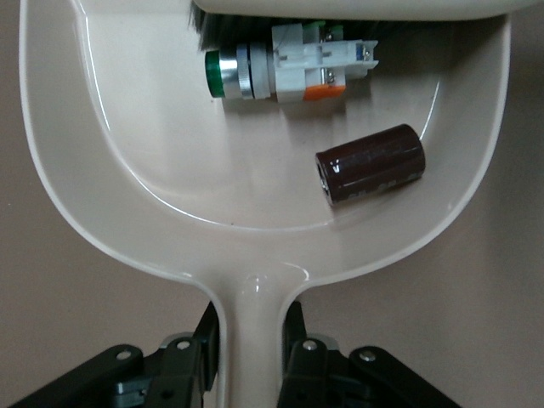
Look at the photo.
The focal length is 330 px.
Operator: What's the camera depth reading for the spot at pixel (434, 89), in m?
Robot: 0.202 m
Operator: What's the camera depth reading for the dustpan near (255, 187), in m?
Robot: 0.215 m
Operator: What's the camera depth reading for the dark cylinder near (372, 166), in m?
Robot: 0.187 m
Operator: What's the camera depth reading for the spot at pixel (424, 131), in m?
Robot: 0.204 m
